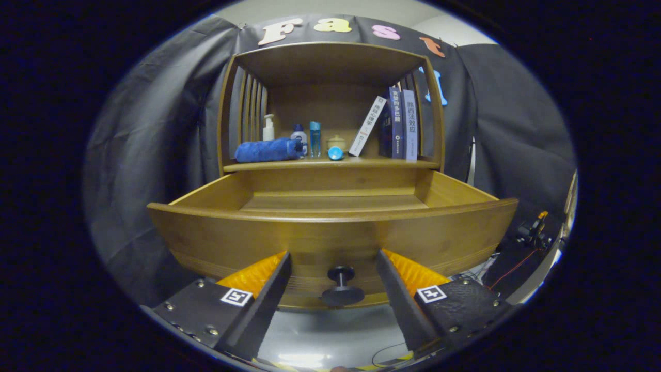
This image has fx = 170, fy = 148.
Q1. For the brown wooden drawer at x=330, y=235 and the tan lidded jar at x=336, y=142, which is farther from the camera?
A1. the tan lidded jar

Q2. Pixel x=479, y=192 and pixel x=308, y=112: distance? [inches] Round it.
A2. 26 inches

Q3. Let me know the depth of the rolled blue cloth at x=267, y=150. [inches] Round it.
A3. 15 inches

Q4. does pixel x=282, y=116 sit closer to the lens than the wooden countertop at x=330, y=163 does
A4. no

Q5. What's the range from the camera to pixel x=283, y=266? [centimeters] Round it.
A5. 12 centimeters

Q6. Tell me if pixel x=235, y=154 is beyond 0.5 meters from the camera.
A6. no

